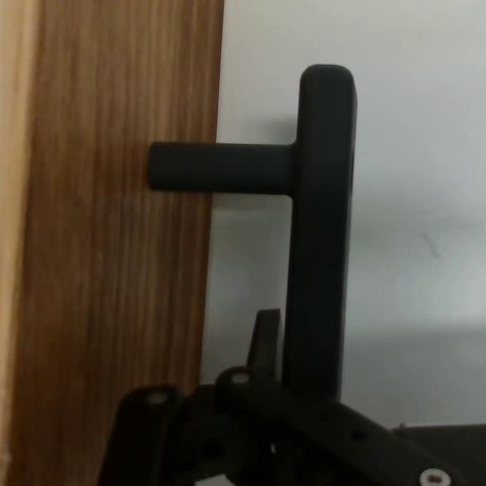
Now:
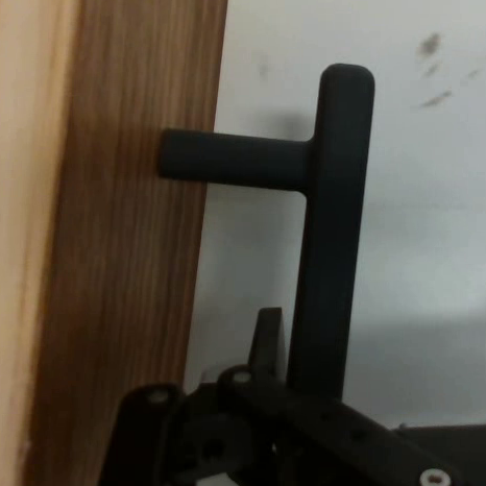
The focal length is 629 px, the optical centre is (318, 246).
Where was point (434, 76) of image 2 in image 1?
out of view
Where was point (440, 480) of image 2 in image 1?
on the gripper
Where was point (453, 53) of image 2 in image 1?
out of view
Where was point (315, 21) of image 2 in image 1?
out of view
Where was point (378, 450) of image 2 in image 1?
on the gripper
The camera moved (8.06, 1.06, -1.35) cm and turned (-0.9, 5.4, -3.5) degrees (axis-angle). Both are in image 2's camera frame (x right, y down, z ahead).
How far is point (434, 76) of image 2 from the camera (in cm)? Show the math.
Match in image 1: out of view, so can't triangulate
Depth by eye ~ 22.5 cm
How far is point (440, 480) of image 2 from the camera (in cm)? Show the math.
Match in image 1: it moves with the camera, so can't triangulate
Depth by eye ~ 9.5 cm
